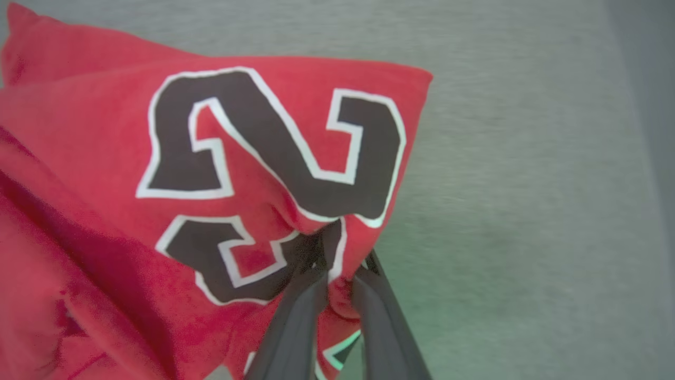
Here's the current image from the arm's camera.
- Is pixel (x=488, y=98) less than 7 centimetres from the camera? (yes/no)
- No
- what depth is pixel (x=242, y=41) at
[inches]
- 6 inches
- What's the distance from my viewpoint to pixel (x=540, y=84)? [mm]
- 158 millimetres
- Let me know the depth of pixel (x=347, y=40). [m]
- 0.16 metres
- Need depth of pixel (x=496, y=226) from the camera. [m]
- 0.15 metres
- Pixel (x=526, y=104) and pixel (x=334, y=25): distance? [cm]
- 13 centimetres
